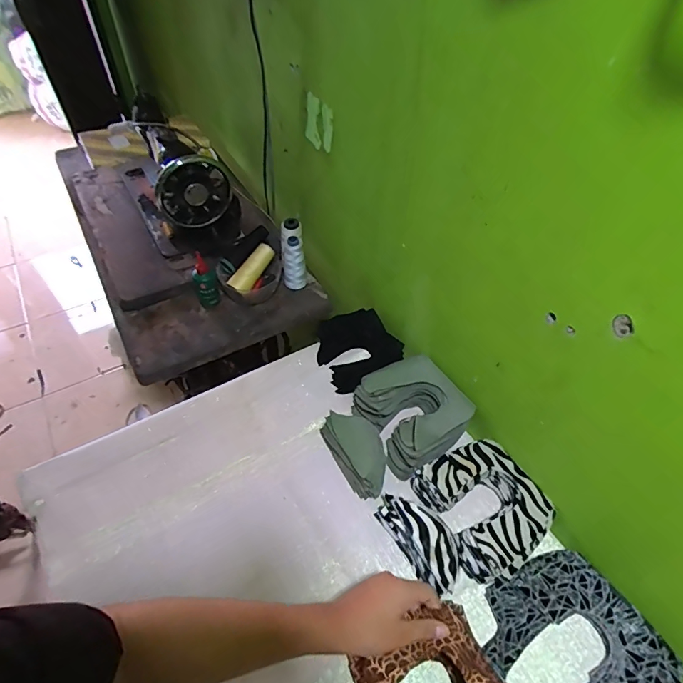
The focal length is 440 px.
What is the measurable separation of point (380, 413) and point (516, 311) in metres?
0.262

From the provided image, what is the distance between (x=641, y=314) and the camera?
38.9cm

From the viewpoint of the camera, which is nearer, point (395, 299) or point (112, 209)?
point (395, 299)

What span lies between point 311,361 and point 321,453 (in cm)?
17.7

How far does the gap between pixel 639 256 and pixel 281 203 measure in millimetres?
857

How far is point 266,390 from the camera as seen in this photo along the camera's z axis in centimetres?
74.3

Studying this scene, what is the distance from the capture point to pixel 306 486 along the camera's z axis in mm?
644

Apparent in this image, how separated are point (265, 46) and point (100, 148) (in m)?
0.754

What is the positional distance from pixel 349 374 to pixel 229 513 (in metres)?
0.291

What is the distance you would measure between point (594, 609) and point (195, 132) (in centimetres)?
135.9

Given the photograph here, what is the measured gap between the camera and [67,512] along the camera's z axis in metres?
0.616

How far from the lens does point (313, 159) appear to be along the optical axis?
0.976 meters

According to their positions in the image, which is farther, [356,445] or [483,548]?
[356,445]

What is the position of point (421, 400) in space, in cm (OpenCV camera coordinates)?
(13.1, 9.6, 72.0)

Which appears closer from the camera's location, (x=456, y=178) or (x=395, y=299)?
(x=456, y=178)

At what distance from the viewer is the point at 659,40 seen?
0.984ft

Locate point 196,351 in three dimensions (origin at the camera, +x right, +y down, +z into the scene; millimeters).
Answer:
(-265, 18, 804)

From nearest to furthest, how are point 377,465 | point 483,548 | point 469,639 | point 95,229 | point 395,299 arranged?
point 469,639 < point 483,548 < point 377,465 < point 395,299 < point 95,229

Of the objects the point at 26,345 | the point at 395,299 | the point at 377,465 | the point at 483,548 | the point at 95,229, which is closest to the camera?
the point at 483,548

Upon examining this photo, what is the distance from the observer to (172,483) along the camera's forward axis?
2.128 feet

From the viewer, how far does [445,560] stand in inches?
20.84

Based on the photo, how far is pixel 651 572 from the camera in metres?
0.503

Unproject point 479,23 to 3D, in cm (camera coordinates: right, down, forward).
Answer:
(13.5, -31.3, 43.2)
